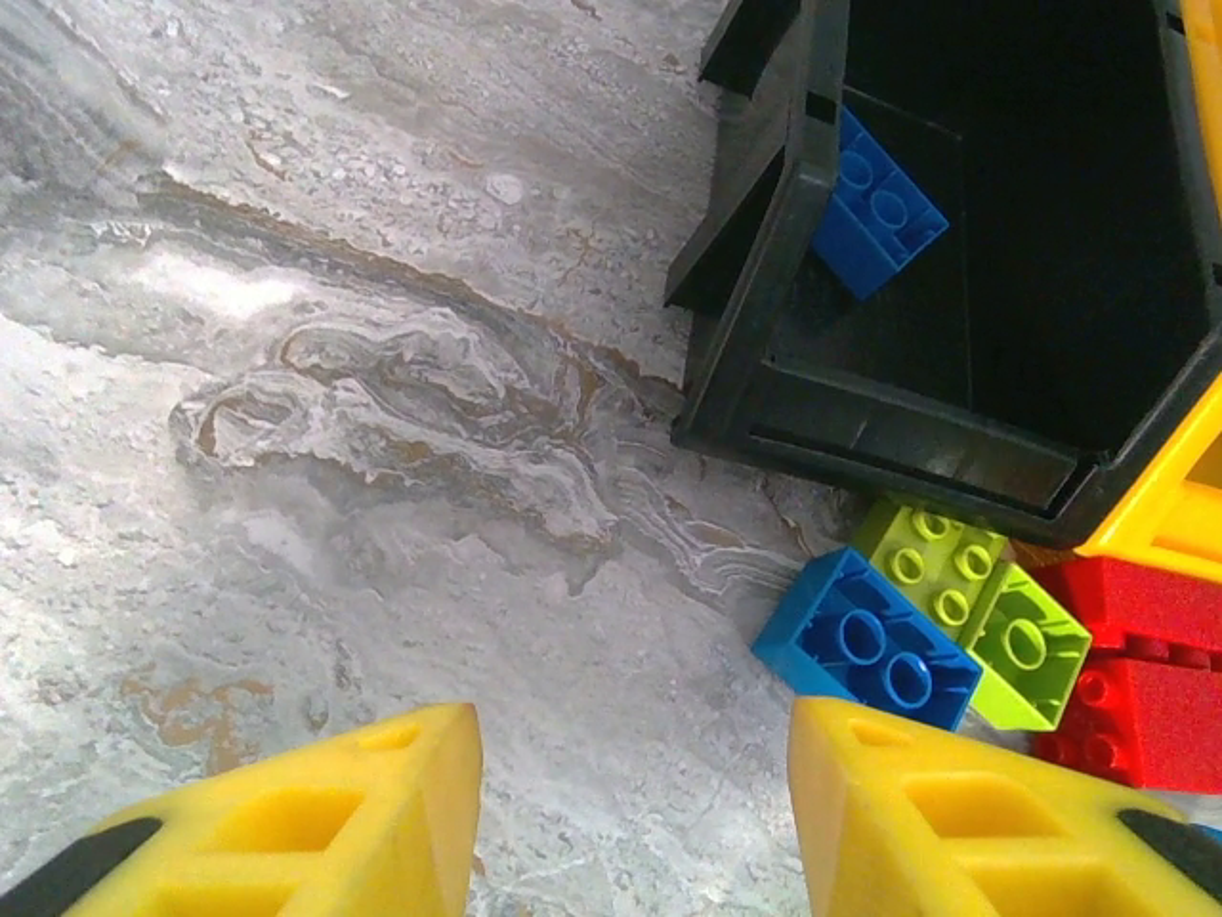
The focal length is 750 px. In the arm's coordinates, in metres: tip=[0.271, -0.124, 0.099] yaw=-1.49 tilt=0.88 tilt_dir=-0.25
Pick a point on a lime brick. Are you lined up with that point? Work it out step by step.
Lime brick: at (972, 595)
Spot straight below the gripper: (494, 746)
Gap right in the picture ~ 0.122 m
Gap up in the picture ~ 0.037 m
Picture right, in the arm's axes = (cos(yaw), sin(yaw)) = (cos(-1.49), sin(-1.49)) = (0.081, -0.997)
Picture up, in the arm's axes = (-sin(yaw), cos(yaw)) = (0.997, 0.081)
Move = gap right * picture right + gap up * picture up = 0.122 * (0.081, -0.997) + 0.037 * (0.997, 0.081) = (0.047, -0.119) m
Goal = tip + move = (0.271, -0.124) + (0.047, -0.119) = (0.318, -0.243) m
Length of the move = sqrt(0.047**2 + (-0.119)**2) = 0.128 m
Lined up (within 0.02 m)? 0.128 >= 0.02, so no
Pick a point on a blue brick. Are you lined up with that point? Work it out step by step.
Blue brick: at (869, 637)
Spot straight below the gripper: (494, 746)
Gap right in the picture ~ 0.088 m
Gap up in the picture ~ 0.025 m
Picture right, in the arm's axes = (cos(yaw), sin(yaw)) = (cos(-1.49), sin(-1.49)) = (0.081, -0.997)
Picture up, in the arm's axes = (-sin(yaw), cos(yaw)) = (0.997, 0.081)
Move = gap right * picture right + gap up * picture up = 0.088 * (0.081, -0.997) + 0.025 * (0.997, 0.081) = (0.032, -0.086) m
Goal = tip + move = (0.271, -0.124) + (0.032, -0.086) = (0.303, -0.210) m
Length of the move = sqrt(0.032**2 + (-0.086)**2) = 0.092 m
Lined up (within 0.02 m)? 0.092 >= 0.02, so no
